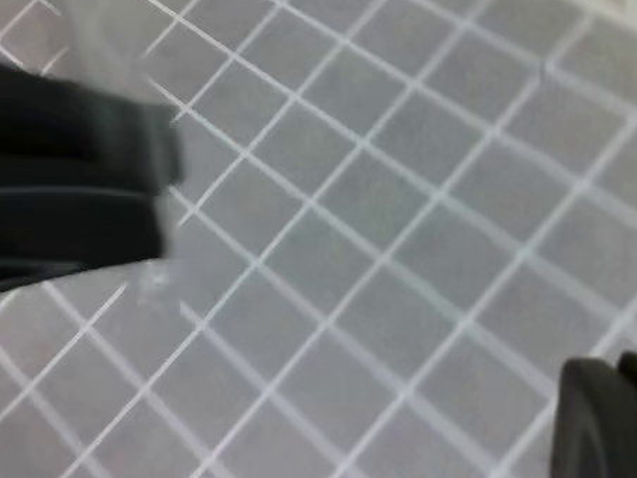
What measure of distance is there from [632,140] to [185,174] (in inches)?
8.28

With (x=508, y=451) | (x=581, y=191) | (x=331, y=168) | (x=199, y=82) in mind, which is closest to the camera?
(x=508, y=451)

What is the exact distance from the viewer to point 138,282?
414mm

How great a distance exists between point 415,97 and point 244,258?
0.113 m

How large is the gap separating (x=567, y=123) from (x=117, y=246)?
26.4cm

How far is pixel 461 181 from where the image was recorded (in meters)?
0.391

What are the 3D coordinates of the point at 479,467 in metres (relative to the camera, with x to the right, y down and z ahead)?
(0.063, 0.090, 0.340)

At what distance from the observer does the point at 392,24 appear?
43.5cm

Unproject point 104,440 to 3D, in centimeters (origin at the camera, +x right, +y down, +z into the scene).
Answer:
(-9.7, 9.1, 38.6)

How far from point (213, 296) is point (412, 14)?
17.3cm

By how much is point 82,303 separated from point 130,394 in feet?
0.183

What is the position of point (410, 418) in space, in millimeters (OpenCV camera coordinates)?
(38, 74, 355)

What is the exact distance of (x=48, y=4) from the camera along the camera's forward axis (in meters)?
0.508

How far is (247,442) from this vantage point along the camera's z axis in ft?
1.207

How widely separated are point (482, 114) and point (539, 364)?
0.120 meters

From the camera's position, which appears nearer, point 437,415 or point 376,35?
point 437,415

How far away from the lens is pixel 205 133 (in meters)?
0.439

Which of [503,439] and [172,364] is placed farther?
[172,364]

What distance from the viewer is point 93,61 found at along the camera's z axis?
0.481 metres

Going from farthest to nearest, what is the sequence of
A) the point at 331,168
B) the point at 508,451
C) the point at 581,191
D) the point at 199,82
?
1. the point at 199,82
2. the point at 331,168
3. the point at 581,191
4. the point at 508,451

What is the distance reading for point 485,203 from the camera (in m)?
0.383

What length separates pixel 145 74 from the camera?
0.467 m

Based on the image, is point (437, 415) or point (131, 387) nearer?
point (437, 415)
